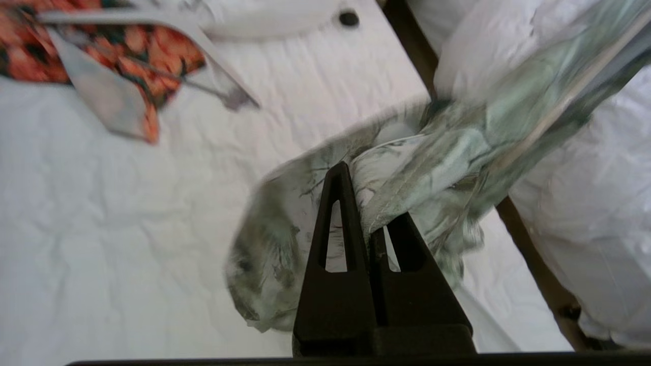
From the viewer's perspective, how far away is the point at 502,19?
3.864 feet

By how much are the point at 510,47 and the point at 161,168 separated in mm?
1199

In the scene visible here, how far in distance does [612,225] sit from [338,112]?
863mm

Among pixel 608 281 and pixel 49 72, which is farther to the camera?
pixel 608 281

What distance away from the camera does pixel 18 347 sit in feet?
1.37

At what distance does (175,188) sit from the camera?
0.58 metres

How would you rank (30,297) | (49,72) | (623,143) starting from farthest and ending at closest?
(623,143) → (49,72) → (30,297)

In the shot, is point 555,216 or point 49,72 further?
point 555,216

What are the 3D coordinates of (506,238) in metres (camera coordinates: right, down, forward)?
(0.424, 0.117, 0.755)

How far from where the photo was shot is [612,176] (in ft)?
3.02

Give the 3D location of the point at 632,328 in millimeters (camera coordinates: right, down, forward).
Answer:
(930, 419, 972)

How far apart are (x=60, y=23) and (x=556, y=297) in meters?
1.88

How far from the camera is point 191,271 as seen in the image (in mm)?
522

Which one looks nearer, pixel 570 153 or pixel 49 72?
pixel 49 72

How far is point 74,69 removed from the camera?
604 millimetres

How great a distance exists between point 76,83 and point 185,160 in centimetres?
24.1

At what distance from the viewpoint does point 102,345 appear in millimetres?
442

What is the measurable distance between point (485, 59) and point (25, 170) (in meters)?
1.32

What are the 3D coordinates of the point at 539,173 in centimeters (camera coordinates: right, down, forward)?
(73.4, -5.2, 110.0)

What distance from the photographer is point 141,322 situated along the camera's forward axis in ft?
1.54

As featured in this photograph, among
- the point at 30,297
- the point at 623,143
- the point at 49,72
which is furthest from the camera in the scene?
the point at 623,143

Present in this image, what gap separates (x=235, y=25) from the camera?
0.75m

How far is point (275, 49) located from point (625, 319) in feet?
4.23
